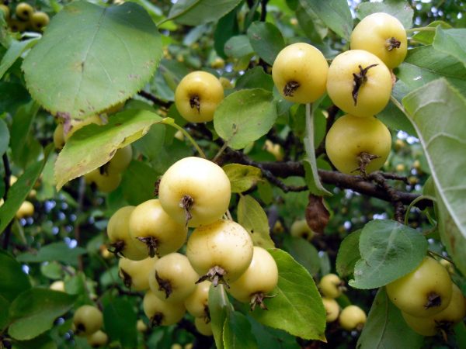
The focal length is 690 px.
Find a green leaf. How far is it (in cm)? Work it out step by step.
Location: (100, 143)
Edges: (55, 172), (151, 112)
Apparent size = √((151 − 55)² + (172 − 112)²) = 113 px
Actual size ≈ 4.3 cm
Depth = focal length × actual size / apparent size = 690 × 4.3 / 113 = 26.3 cm
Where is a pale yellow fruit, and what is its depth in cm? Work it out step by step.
Location: (195, 191)
Edges: (160, 184), (229, 198)
Apparent size = √((229 − 160)² + (198 − 184)²) = 70 px
Actual size ≈ 2.5 cm
Depth = focal length × actual size / apparent size = 690 × 2.5 / 70 = 24.6 cm
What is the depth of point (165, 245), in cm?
26.9
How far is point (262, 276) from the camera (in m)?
0.262
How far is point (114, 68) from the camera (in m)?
0.273
